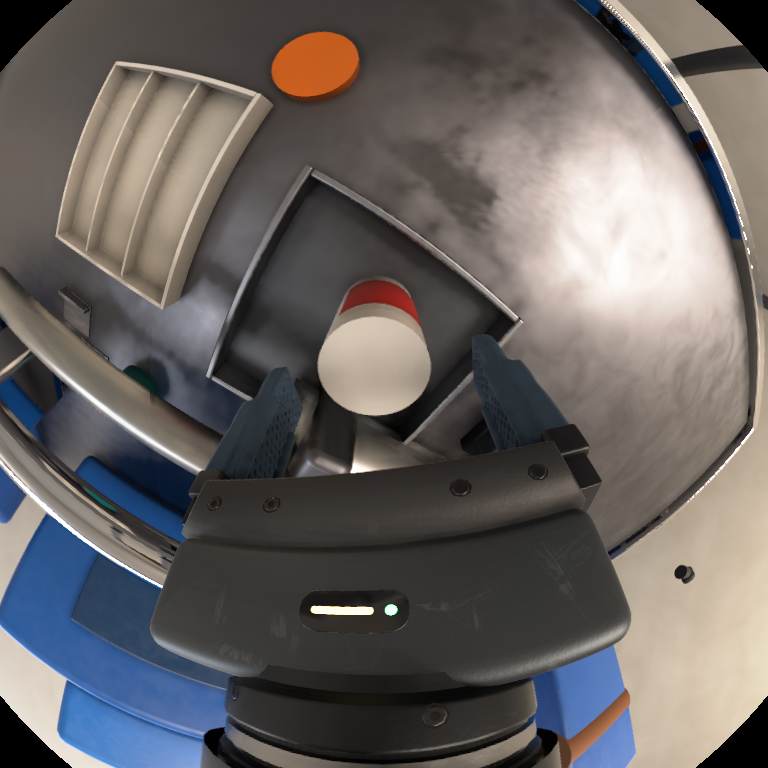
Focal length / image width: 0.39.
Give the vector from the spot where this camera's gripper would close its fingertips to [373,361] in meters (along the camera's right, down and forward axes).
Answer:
(-0.004, -0.005, -0.015)

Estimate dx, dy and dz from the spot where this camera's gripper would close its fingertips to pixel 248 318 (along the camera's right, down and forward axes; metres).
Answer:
(-0.107, -0.047, 0.065)

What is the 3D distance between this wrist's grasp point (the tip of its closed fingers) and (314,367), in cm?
10.6

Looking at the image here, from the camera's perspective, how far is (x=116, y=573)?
237 millimetres

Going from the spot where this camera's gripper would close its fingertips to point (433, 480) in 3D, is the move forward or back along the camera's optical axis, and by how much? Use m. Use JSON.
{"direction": "back", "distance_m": 0.091}

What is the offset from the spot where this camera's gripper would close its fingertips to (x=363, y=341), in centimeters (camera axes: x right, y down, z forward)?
(-0.8, -1.4, -2.0)

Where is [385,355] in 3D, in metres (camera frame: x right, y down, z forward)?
(0.001, -0.013, 0.137)

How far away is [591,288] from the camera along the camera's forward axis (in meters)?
0.21

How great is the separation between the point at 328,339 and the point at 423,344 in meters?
0.04

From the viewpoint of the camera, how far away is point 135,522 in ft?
0.59

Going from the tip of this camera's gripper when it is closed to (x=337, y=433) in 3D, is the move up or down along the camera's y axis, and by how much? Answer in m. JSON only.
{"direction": "down", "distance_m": 0.039}

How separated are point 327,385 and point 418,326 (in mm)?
55

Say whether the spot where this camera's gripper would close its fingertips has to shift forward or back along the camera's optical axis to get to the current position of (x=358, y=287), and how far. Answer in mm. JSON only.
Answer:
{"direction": "forward", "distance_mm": 26}

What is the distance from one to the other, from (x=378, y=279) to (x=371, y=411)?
0.09 metres

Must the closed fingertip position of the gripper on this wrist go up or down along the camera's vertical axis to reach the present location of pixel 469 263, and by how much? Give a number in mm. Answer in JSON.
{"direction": "up", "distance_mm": 85}

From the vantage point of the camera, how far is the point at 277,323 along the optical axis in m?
0.22

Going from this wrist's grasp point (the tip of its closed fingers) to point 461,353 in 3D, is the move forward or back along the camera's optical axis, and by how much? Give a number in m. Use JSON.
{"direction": "forward", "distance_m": 0.083}

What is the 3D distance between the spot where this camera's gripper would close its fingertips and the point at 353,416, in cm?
8.1

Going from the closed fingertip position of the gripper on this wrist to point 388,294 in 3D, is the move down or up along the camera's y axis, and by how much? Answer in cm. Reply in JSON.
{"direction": "up", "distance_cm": 4.4}

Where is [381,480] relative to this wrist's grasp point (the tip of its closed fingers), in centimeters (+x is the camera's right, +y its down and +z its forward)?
(0.1, 2.7, -8.9)
